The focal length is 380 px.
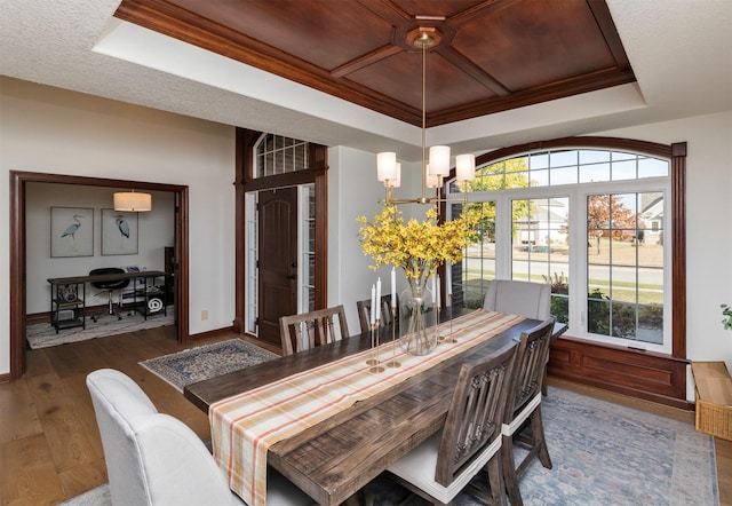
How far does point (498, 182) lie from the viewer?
4.12 m

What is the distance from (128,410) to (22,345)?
3931 mm

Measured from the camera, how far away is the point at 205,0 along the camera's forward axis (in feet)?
6.38

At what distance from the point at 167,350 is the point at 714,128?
5.79m

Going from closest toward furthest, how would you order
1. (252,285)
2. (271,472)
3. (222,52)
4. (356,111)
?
(271,472) < (222,52) < (356,111) < (252,285)

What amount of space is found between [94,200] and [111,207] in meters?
0.28

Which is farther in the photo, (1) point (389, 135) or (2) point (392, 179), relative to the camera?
(1) point (389, 135)

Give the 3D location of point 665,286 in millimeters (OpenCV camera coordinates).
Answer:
(2543, 287, 3242)

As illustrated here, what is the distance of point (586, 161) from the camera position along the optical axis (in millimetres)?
3580

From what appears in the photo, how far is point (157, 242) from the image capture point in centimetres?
769

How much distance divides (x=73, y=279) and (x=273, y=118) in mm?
4986

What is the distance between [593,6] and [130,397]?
265cm

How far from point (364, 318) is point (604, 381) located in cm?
240

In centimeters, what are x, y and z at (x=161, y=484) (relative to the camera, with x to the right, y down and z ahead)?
(-52, 59, 98)

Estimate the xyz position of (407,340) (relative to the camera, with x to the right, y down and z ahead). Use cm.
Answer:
(24, 51, 222)

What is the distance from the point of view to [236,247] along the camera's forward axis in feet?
17.8

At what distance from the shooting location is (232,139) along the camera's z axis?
5438mm

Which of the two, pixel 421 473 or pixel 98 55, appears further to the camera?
pixel 98 55

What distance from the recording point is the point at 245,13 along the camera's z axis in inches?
81.4

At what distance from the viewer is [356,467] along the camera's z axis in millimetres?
1173

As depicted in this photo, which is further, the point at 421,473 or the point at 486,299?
the point at 486,299

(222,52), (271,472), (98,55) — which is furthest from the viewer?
(222,52)

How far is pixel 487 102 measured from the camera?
3408mm
